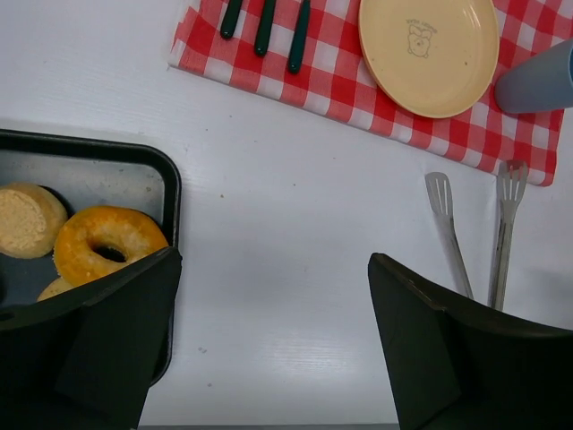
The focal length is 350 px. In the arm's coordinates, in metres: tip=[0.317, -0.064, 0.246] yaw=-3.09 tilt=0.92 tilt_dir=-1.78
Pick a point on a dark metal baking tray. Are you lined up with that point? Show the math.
Dark metal baking tray: pixel (172, 184)
Going straight down, the gripper lands at: (211, 231)
Offset right in the picture ≈ -0.040 m
Offset up in the picture ≈ 0.047 m
Picture right, in the arm's axes = (cos(yaw), sin(yaw)) = (cos(-3.09), sin(-3.09)) = (-0.999, -0.052)
Picture up, in the arm's axes = (-sin(yaw), cos(yaw)) = (0.052, -0.999)
Move = offset right · picture right + offset up · picture up = -0.040 · (-0.999, -0.052) + 0.047 · (0.052, -0.999) = (0.042, -0.045) m
New position = tip + move = (0.317, -0.064) + (0.042, -0.045) = (0.359, -0.109) m
Length of the move = √(0.042² + (-0.045)²) = 0.062 m
Lined up (within 0.02 m)? 0.062 ≥ 0.02, so no
